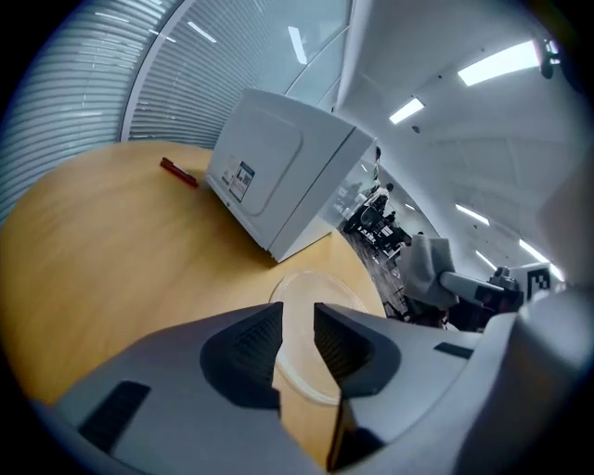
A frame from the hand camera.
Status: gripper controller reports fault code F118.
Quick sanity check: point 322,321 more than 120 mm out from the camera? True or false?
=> False
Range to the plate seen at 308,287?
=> 269 mm
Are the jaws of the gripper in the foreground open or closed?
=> The gripper jaws are open, with a gap between them.
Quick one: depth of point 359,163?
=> 158 mm
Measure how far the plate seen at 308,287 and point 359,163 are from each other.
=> 230 mm
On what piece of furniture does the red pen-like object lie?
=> On the wooden table
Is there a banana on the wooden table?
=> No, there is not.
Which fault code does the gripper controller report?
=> F118
